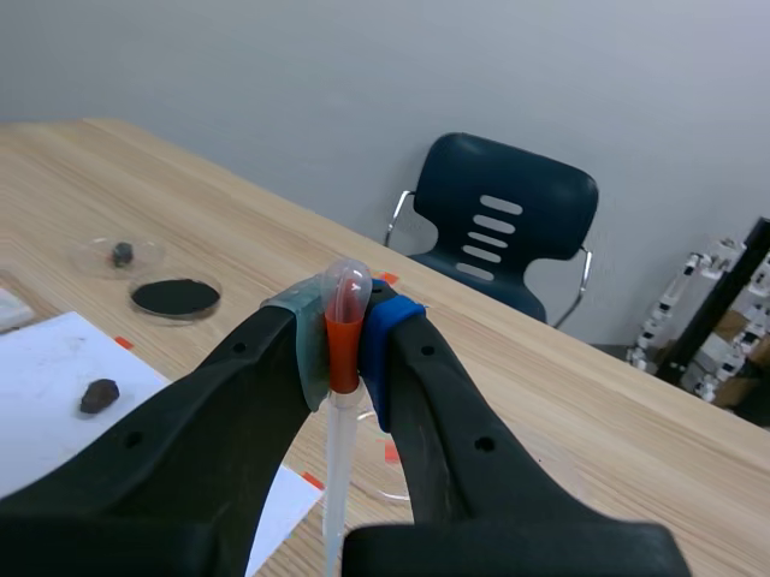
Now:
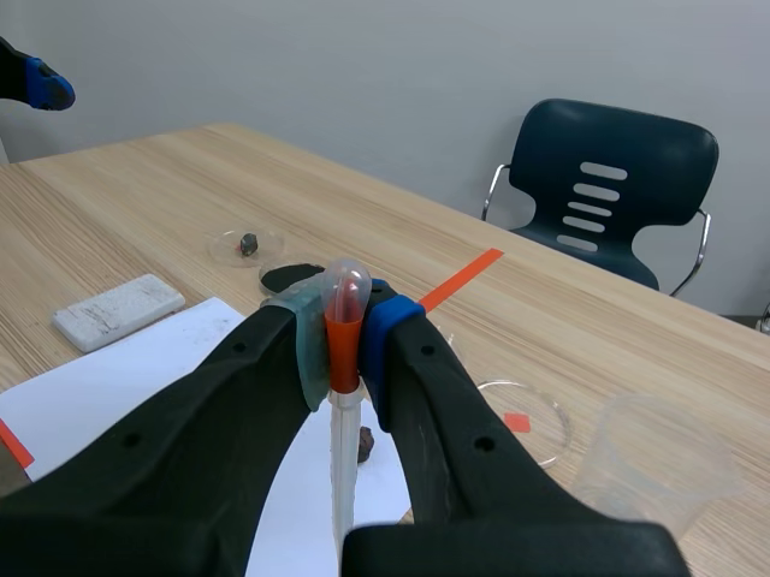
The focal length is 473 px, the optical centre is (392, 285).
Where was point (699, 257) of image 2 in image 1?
[581, 290]
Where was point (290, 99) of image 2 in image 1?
[192, 103]
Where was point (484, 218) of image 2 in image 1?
[386, 242]
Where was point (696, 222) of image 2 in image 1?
[578, 258]
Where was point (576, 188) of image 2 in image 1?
[476, 219]
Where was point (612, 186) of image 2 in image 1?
[509, 220]
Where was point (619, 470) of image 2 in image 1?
hidden
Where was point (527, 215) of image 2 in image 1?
[429, 242]
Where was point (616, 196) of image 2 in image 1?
[512, 229]
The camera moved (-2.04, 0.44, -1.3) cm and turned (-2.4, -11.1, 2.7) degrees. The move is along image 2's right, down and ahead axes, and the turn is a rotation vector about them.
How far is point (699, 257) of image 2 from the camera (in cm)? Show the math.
Same point in image 1: (581, 290)
Lens distortion: small
With the camera's turn undone = (581, 290) rotated by (2.4, 11.1, -2.7) degrees = (698, 257)
Parallax in x = 698 - 699 = -1 px, too small to triangulate
Estimated depth ≈ 104.3 cm
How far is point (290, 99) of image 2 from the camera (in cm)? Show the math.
Same point in image 1: (192, 103)
Lens distortion: small
With the camera's turn undone = (192, 103) rotated by (2.4, 11.1, -2.7) degrees = (282, 99)
Parallax in x = 282 - 290 = -8 px, too small to triangulate
Estimated depth ≈ 122.6 cm
